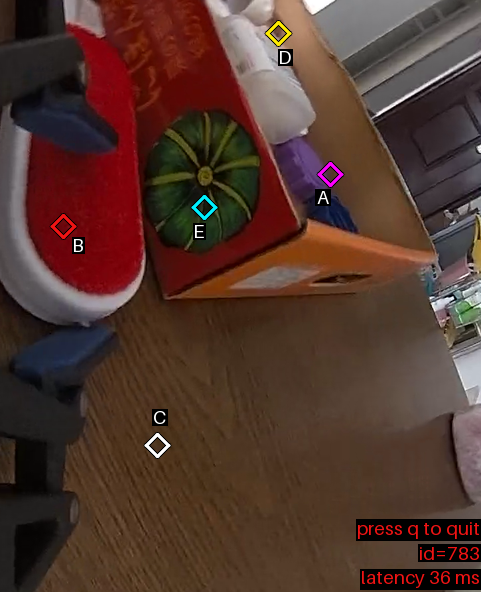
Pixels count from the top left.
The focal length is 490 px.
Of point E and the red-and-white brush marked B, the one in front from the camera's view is the red-and-white brush marked B.
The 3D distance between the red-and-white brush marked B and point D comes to 362 mm.
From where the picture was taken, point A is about 383 mm away.
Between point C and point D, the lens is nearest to point C.
